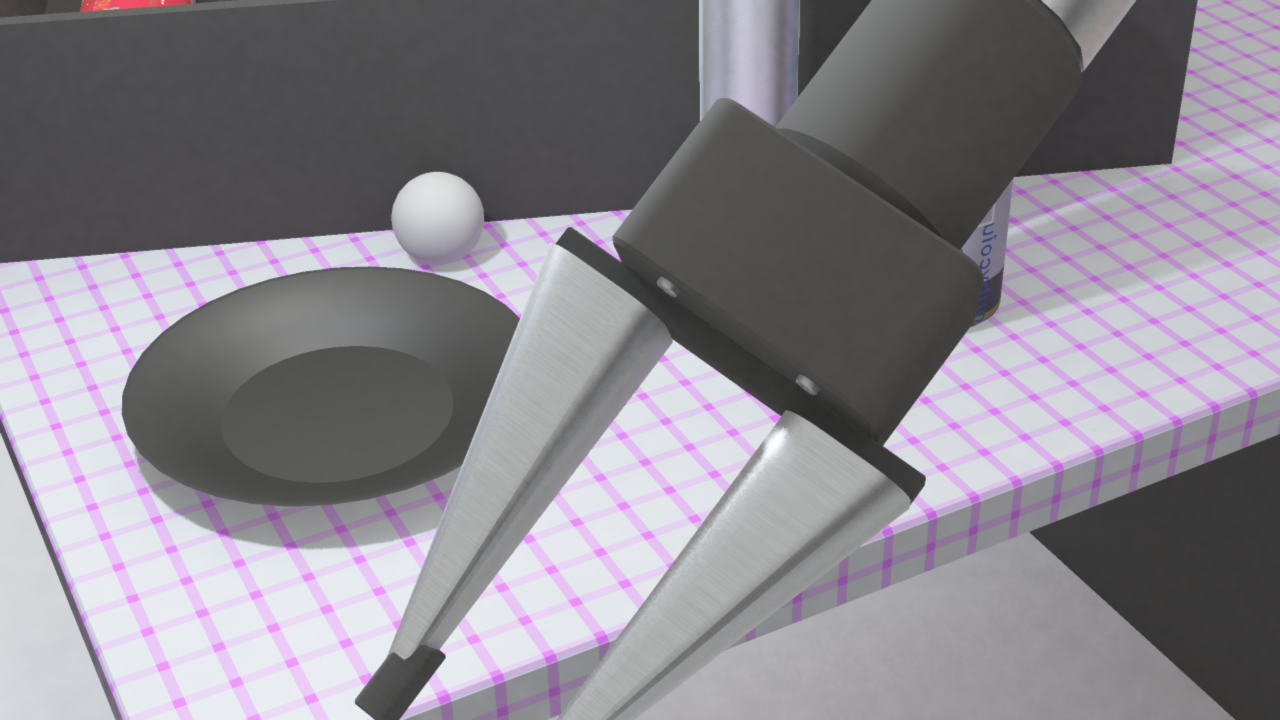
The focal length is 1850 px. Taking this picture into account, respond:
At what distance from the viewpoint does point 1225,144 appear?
3.099ft

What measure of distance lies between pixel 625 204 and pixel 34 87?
10.95 inches

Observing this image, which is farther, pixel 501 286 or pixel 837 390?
pixel 501 286

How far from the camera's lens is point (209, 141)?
854 millimetres

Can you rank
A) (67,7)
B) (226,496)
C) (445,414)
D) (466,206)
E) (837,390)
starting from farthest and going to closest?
(67,7), (466,206), (445,414), (226,496), (837,390)

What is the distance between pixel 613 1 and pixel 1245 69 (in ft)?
1.27

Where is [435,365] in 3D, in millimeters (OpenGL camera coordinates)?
(-87, -2, -789)

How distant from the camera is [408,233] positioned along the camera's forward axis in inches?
33.14

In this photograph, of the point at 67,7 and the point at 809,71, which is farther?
the point at 67,7

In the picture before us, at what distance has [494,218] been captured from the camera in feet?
2.94

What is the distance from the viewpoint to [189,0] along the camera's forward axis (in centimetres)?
101.4

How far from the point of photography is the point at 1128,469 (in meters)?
0.75

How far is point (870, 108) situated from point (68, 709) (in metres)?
1.68

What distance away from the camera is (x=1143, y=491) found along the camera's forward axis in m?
1.85

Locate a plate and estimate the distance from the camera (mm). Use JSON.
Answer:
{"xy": [319, 386], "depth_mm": 779}

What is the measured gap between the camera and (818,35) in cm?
86.4

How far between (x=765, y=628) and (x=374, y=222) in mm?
311

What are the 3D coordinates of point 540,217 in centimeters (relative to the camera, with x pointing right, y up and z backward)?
(-4.8, 6.9, -89.9)
